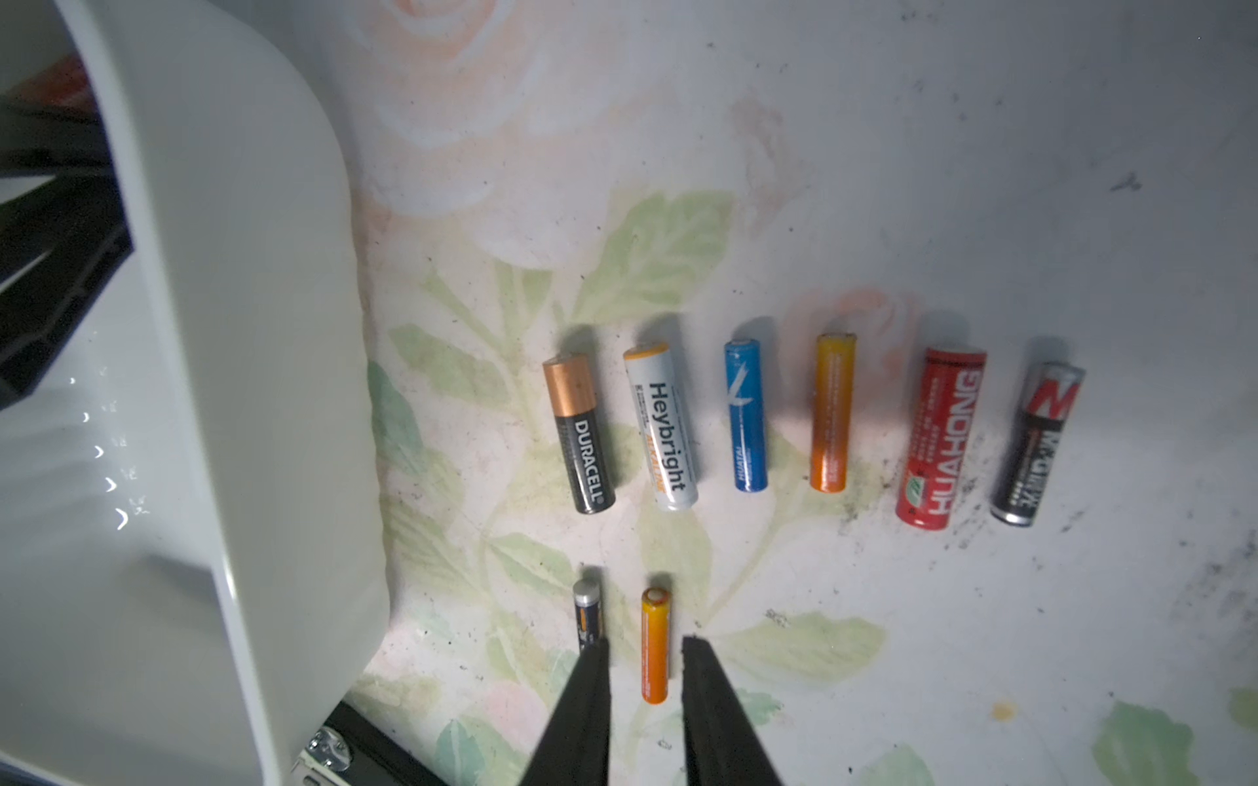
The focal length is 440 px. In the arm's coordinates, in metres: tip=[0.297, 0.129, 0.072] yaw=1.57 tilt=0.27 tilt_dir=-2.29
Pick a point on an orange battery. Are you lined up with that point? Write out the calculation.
Orange battery: at (654, 653)
Going straight down, the gripper lands at: (670, 507)
Offset right in the image ≈ -0.004 m
Offset up in the image ≈ -0.052 m
Image right, in the arm's axes = (cos(yaw), sin(yaw)) = (cos(1.57), sin(1.57)) = (0.001, 1.000)
Image up, in the arm's axes = (-sin(yaw), cos(yaw)) = (-1.000, 0.001)
Move = offset right · image right + offset up · image up = -0.004 · (0.001, 1.000) + (-0.052) · (-1.000, 0.001) = (0.052, -0.004) m
Target = tip + move = (0.297, 0.129) + (0.052, -0.004) = (0.349, 0.125) m
Length of the move = √(0.052² + (-0.004)²) = 0.052 m
Lined up (within 0.02 m)? 0.052 ≥ 0.02, so no
